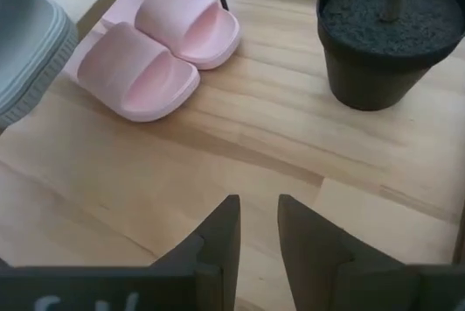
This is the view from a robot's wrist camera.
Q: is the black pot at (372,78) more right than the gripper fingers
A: Yes.
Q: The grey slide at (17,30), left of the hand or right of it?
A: Left.
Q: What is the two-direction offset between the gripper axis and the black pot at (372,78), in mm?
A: 107 millimeters right; 32 millimeters up.
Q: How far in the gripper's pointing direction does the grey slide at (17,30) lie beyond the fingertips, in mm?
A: 96 millimeters.
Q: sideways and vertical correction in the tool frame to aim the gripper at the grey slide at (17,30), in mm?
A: 148 millimeters left; 67 millimeters up.
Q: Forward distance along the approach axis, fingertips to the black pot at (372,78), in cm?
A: 15.3 centimeters.
